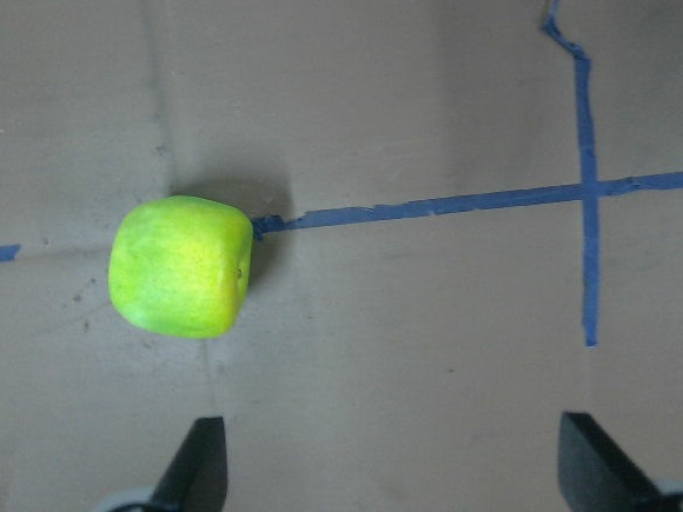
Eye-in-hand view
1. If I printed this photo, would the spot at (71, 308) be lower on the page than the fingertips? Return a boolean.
False.
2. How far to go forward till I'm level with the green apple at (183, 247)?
Roughly 11.6 cm.
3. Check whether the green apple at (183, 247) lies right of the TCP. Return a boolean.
False
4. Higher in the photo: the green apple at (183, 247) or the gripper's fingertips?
The green apple at (183, 247).
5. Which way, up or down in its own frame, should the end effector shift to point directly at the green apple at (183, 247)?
Up.
